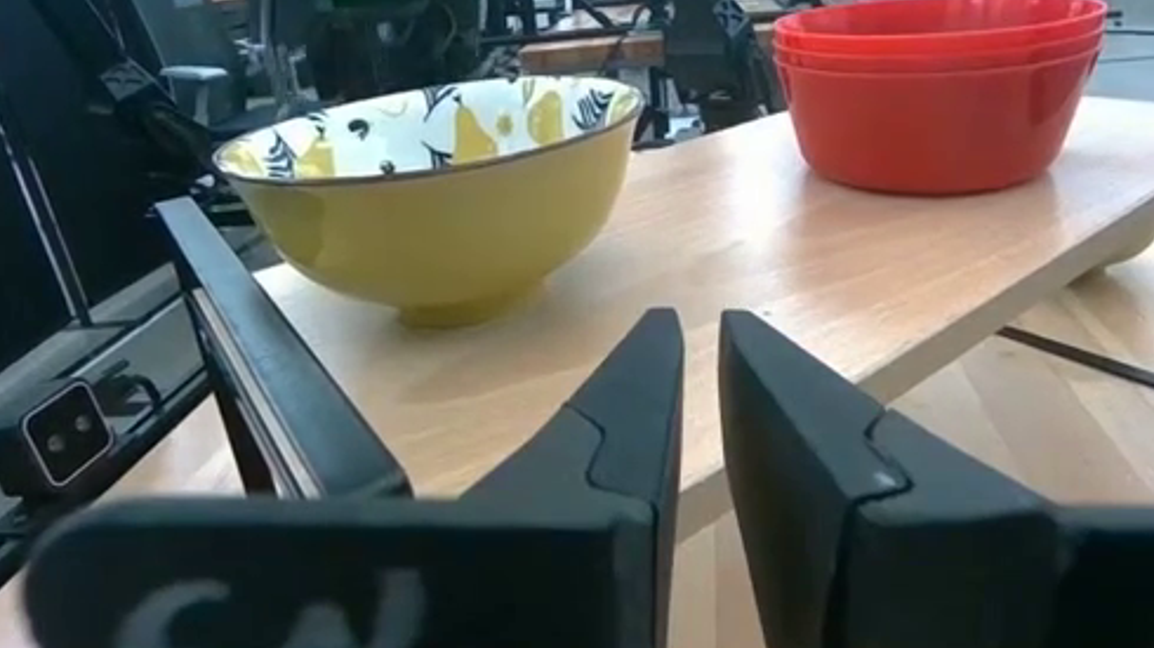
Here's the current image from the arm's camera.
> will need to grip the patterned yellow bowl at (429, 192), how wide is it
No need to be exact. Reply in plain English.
Approximately 9 cm.
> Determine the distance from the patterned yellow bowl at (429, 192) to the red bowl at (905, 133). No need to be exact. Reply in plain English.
~17 cm
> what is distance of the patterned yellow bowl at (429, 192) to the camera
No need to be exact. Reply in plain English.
Approximately 17 cm.
